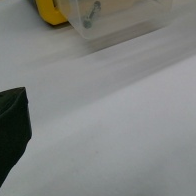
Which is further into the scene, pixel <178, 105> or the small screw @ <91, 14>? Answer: The small screw @ <91, 14>
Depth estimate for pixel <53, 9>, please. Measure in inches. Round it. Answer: 11 in
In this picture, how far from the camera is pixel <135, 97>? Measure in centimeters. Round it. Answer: 19 cm
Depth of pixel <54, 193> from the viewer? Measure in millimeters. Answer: 140 mm
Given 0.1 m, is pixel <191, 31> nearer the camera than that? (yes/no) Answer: No
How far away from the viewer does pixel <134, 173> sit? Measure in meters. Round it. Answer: 0.14 m
